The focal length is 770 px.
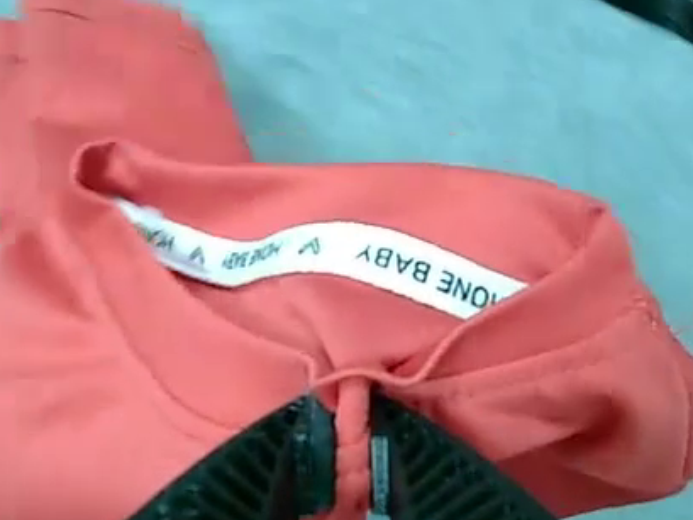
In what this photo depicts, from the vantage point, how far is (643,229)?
362 millimetres

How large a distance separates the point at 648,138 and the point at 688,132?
0.02 metres

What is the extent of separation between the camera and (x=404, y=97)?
0.36 metres

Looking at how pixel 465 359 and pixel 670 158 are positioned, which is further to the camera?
pixel 670 158

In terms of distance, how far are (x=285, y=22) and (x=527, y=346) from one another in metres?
0.26

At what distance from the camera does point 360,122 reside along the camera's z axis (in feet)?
1.19

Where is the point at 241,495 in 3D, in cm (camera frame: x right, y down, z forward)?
(-1.4, 3.2, 10.4)

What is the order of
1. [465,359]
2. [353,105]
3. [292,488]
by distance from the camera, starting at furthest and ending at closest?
[353,105]
[465,359]
[292,488]

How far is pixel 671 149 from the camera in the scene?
37.6 centimetres

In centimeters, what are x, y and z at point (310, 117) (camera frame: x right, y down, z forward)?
(-1.6, -6.5, 35.7)

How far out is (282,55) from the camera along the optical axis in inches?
14.31

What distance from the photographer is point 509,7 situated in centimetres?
38.6

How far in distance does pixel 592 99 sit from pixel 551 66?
0.03 metres

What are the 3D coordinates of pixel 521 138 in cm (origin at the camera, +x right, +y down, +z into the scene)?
(8.4, -5.9, 37.1)

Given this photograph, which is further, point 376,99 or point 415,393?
point 376,99

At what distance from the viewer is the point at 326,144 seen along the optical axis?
35.7cm

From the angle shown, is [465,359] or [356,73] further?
[356,73]

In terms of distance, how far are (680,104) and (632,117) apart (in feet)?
0.09

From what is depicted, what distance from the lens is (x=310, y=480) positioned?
12.0cm

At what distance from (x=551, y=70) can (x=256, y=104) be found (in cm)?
14.4

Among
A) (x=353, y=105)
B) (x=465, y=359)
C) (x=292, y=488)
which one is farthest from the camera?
(x=353, y=105)

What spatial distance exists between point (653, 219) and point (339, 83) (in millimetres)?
162

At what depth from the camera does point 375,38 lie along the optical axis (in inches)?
14.67
